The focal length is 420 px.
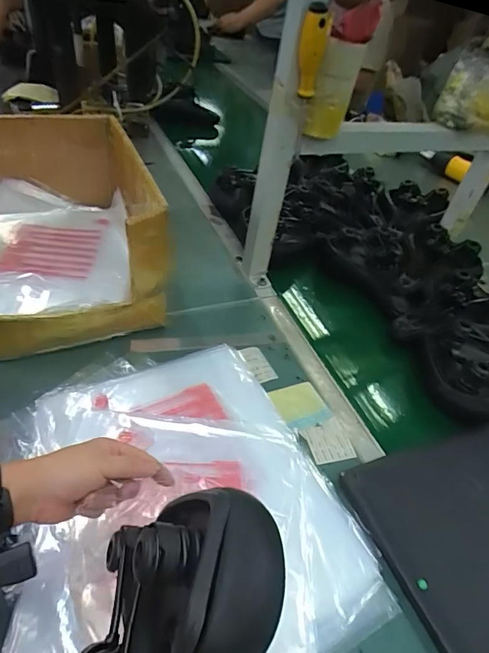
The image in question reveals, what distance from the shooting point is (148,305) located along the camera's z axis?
2.180 ft

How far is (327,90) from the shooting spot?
60.3 centimetres

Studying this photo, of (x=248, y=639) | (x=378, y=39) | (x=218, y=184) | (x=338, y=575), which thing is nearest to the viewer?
(x=248, y=639)

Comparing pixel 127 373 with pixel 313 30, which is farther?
pixel 127 373

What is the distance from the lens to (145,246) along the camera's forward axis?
595 millimetres

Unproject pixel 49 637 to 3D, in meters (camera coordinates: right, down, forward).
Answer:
(-0.197, 0.315, 0.420)

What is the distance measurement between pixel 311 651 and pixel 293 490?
0.170 metres

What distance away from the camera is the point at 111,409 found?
0.611 meters

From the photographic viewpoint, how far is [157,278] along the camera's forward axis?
63.8 centimetres

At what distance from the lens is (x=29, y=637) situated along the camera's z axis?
1.362ft

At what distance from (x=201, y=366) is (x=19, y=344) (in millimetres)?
273

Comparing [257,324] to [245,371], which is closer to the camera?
[245,371]

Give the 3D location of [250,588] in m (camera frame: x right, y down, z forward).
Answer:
(0.004, 0.171, 0.272)

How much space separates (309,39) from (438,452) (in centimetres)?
55.5

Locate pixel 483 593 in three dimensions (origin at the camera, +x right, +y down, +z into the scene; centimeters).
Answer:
(27.2, 30.5, 47.6)

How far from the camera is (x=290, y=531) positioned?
511mm

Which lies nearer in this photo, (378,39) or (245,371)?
(245,371)

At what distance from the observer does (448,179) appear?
1.296 m

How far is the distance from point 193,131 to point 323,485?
1061 mm

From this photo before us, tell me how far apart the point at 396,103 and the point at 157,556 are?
216.8cm

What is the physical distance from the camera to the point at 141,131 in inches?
44.99

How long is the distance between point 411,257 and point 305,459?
0.538 metres

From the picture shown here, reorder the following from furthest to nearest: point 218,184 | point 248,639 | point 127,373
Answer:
point 218,184 > point 127,373 > point 248,639
